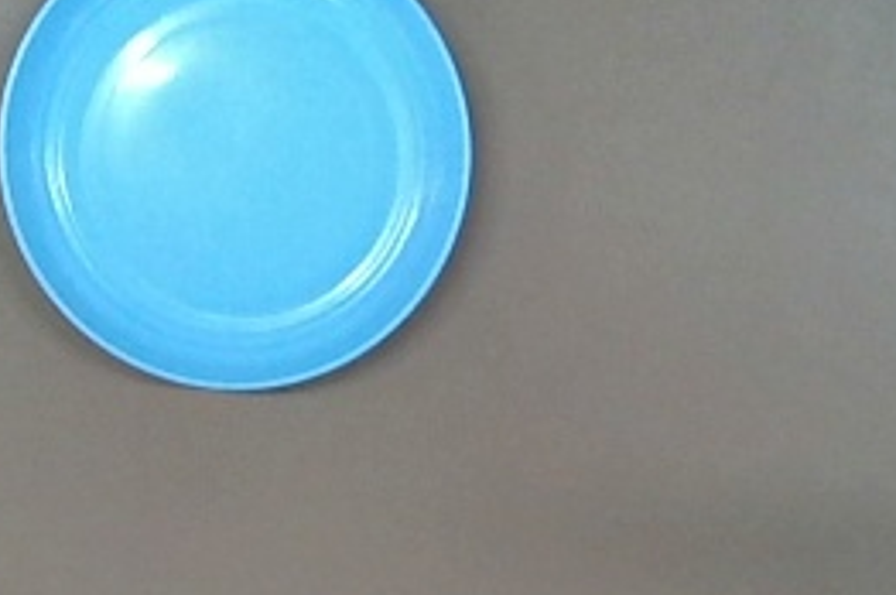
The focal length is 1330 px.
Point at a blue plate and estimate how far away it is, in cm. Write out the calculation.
Position in the image: (237, 114)
Opposite edges: (1, 150), (470, 150)
Size in pixels = 470 - 1 = 469 px
True size ≈ 19.9 cm
Depth = focal length · true size / size in pixels = 1330 · 19.9 / 469 = 56.4 cm
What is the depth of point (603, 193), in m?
0.586
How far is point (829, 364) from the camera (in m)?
0.601
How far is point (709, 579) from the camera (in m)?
0.617
